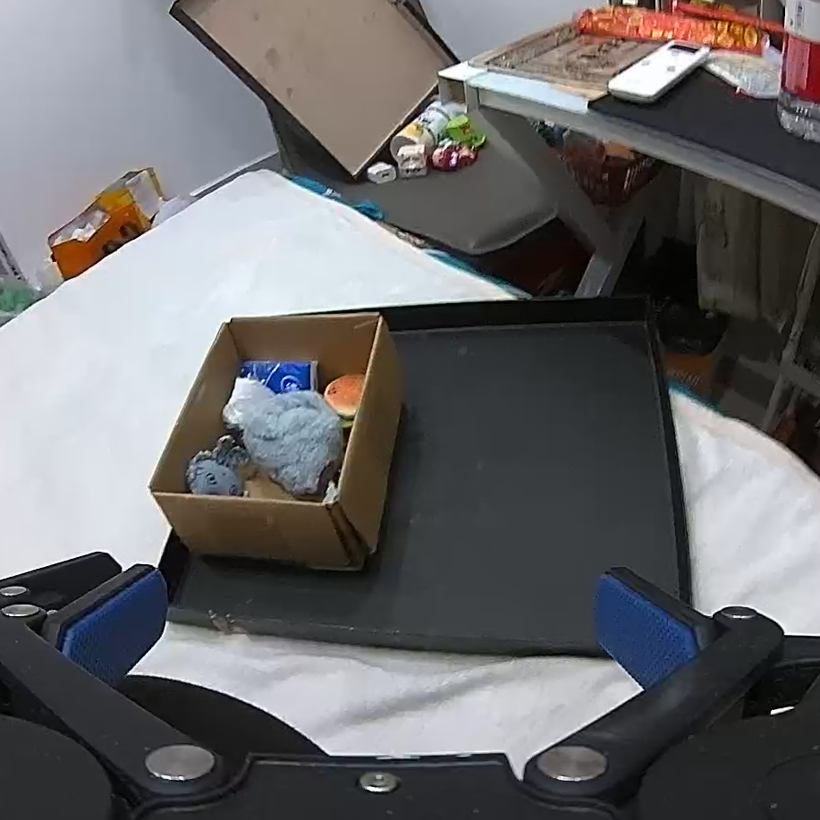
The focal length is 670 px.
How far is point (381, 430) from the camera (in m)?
0.528
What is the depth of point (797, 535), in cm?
43.0
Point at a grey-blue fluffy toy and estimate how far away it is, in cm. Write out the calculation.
Location: (288, 431)
Endpoints: (265, 471), (324, 400)
Span in pixels = √((324 - 265)² + (471 - 400)²) = 92 px
Real span ≈ 7.5 cm
Depth = focal length · real span / span in pixels = 670 · 7.5 / 92 = 54.6 cm
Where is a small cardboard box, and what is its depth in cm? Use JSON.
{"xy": [338, 532], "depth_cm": 45.9}
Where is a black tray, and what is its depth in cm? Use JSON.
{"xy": [506, 516], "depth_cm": 51.1}
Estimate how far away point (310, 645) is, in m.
0.467
